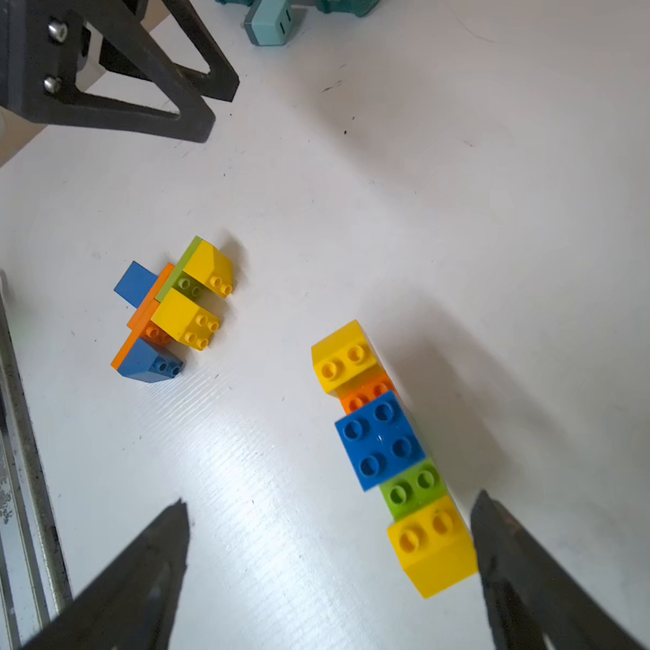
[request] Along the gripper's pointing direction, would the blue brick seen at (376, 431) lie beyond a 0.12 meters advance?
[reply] no
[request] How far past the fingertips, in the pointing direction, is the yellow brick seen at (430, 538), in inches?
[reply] 1.6 inches
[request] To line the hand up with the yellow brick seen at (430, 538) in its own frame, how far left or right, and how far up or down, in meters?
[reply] right by 0.046 meters; down by 0.063 meters
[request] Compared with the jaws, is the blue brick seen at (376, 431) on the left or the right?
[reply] right
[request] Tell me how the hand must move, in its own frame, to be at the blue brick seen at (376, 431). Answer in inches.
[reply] right by 0.9 inches; down by 1.2 inches; forward by 2.7 inches
